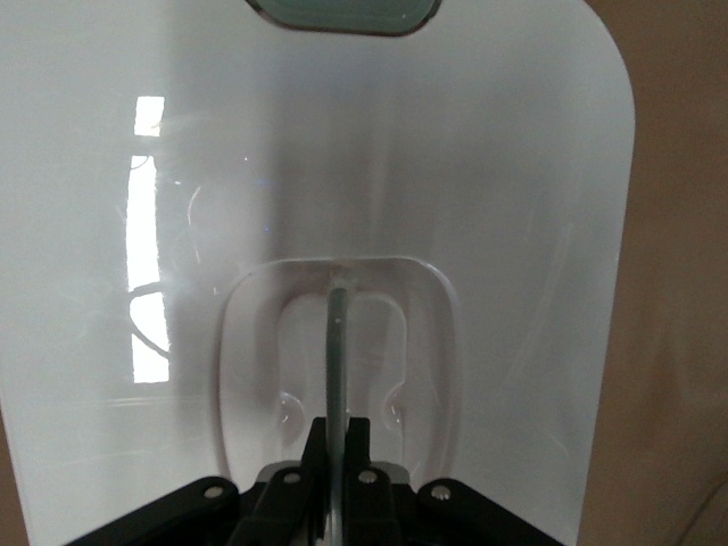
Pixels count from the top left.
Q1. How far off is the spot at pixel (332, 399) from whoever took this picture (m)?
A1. Around 0.165 m

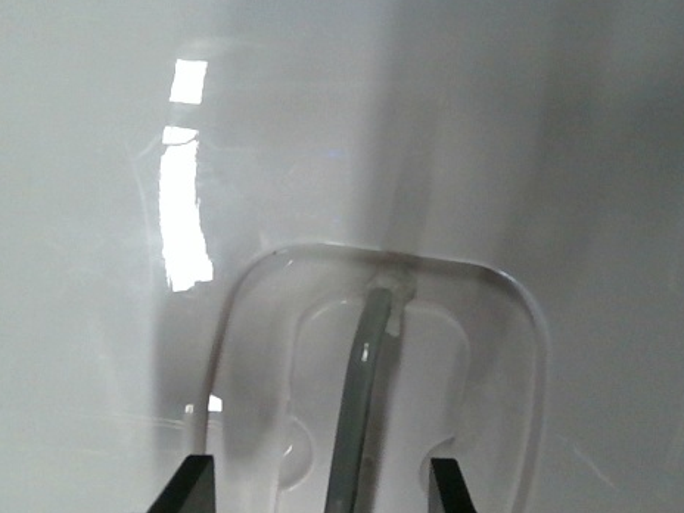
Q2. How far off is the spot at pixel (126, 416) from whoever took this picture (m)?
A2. Around 0.193 m

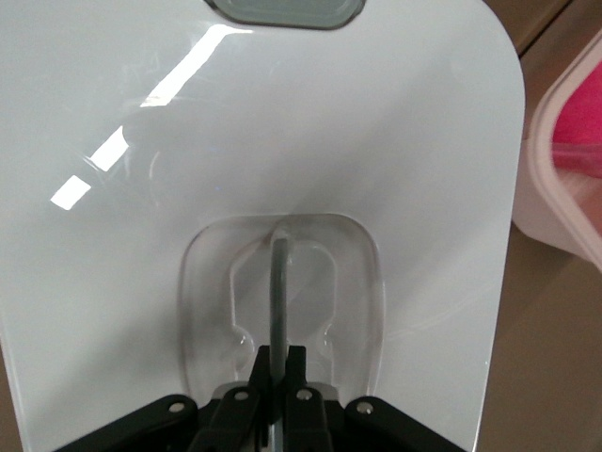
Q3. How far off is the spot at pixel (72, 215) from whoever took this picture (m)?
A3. Around 0.161 m

